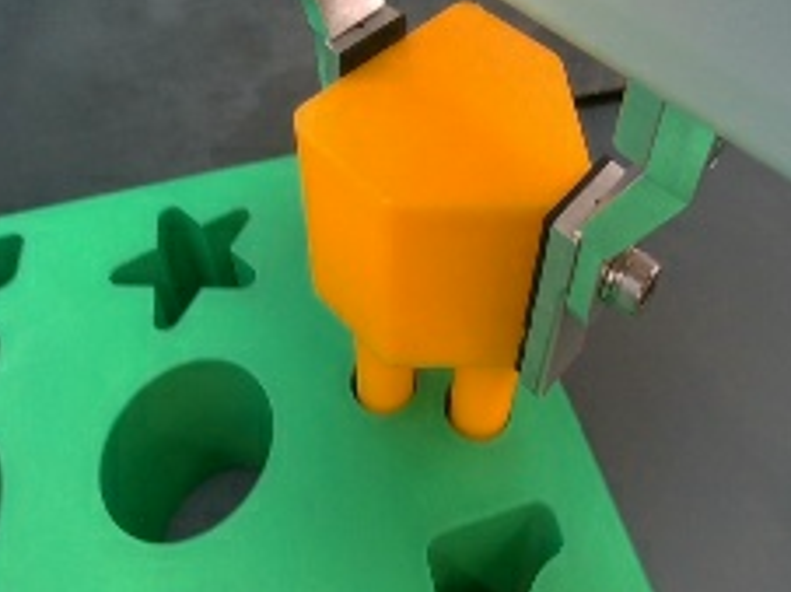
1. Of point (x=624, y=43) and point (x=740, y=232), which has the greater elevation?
point (x=624, y=43)
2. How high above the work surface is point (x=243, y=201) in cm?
4.9
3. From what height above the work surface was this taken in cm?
18.7
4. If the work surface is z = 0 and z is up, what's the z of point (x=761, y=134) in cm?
15.2
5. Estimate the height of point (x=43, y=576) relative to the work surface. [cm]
4.8
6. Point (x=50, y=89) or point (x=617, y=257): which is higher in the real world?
point (x=617, y=257)
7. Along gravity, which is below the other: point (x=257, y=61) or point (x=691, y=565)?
point (x=691, y=565)
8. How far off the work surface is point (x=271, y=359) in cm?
4.8
